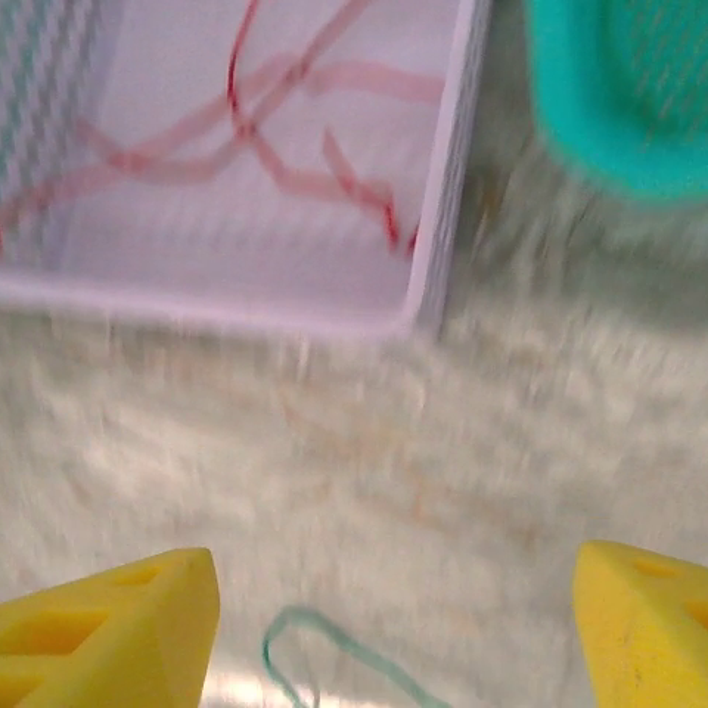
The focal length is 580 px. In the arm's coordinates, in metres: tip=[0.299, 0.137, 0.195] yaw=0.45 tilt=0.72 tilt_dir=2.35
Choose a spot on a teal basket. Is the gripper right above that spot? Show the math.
Teal basket: pixel (673, 99)
Going straight down, the gripper lands at: (501, 519)
Error right in the image ≈ 0.093 m
Error up in the image ≈ 0.185 m
Image right, in the arm's axes = (cos(yaw), sin(yaw)) = (cos(0.45), sin(0.45)) = (0.900, 0.435)
Image up, in the arm's axes = (-sin(yaw), cos(yaw)) = (-0.435, 0.900)
Move = error right * image right + error up * image up = 0.093 * (0.900, 0.435) + 0.185 * (-0.435, 0.900) = (0.003, 0.207) m
Target = tip + move = (0.299, 0.137) + (0.003, 0.207) = (0.302, 0.344) m
Length of the move = sqrt(0.003^2 + 0.207^2) = 0.207 m
Lined up (within 0.02 m)? 0.207 >= 0.02, so no
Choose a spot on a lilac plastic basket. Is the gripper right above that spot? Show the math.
Lilac plastic basket: pixel (224, 254)
Going straight down, the gripper lands at: (501, 519)
Error right in the image ≈ -0.138 m
Error up in the image ≈ 0.141 m
Image right, in the arm's axes = (cos(yaw), sin(yaw)) = (cos(0.45), sin(0.45)) = (0.900, 0.435)
Image up, in the arm's axes = (-sin(yaw), cos(yaw)) = (-0.435, 0.900)
Move = error right * image right + error up * image up = -0.138 * (0.900, 0.435) + 0.141 * (-0.435, 0.900) = (-0.186, 0.067) m
Target = tip + move = (0.299, 0.137) + (-0.186, 0.067) = (0.113, 0.204) m
Length of the move = sqrt((-0.186)^2 + 0.067^2) = 0.198 m
Lined up (within 0.02 m)? 0.198 >= 0.02, so no
